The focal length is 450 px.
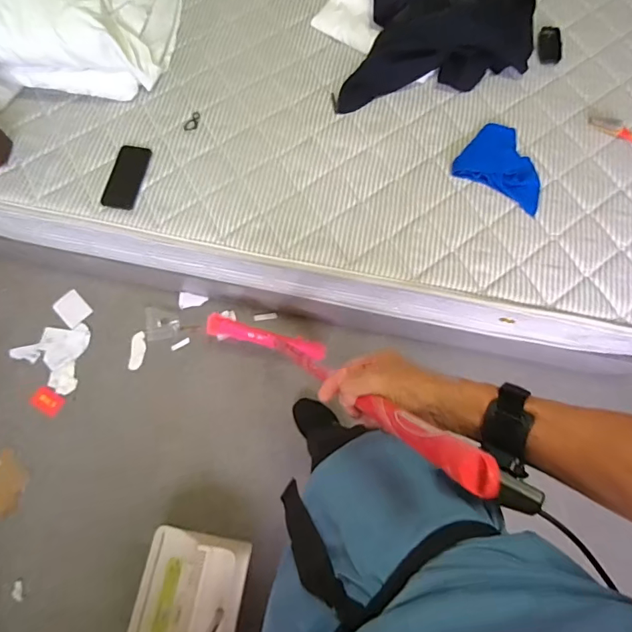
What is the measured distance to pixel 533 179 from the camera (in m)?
1.016

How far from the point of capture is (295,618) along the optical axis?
0.390 metres

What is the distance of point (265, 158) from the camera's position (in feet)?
3.444

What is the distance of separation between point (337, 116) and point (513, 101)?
17.82 inches

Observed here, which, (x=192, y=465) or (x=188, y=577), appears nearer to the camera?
(x=188, y=577)

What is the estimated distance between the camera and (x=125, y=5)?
0.993 meters

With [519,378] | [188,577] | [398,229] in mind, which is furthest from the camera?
[519,378]

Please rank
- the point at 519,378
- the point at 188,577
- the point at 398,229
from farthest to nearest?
the point at 519,378 > the point at 188,577 > the point at 398,229

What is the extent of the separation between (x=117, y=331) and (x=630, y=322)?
1.333 m

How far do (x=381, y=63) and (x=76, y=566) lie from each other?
1.520m

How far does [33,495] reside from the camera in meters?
1.320

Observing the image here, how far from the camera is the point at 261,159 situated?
41.30 inches

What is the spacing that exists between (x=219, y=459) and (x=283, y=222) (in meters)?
0.758

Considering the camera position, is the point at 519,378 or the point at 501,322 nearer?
the point at 501,322

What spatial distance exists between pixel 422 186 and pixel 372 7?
512 millimetres

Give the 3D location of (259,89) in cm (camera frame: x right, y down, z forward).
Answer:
(-14.5, -58.1, 107.8)

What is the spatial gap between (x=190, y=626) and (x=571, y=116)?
1475mm

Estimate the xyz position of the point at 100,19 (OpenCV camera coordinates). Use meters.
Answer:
(-0.479, -0.660, 0.921)

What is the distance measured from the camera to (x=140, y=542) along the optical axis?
4.498 ft

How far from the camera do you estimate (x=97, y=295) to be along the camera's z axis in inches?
54.90

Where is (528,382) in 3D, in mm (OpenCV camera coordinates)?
(598, 175, 1311)

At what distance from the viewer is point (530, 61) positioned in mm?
1081

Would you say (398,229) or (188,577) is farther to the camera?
(188,577)
